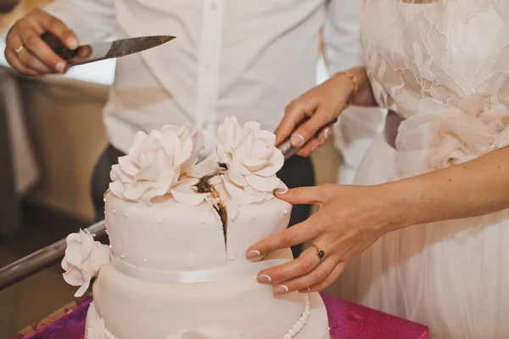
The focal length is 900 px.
the white ribbon on cake distance from lens = 0.98 metres
range the white ribbon on cake at x=194, y=274 to the knife at x=103, y=48 = 0.40 metres
the white ribbon on cake measured length = 0.19 metres
the knife at x=103, y=48 camera distance = 1.23 metres
range to the gold bracelet = 1.35 metres
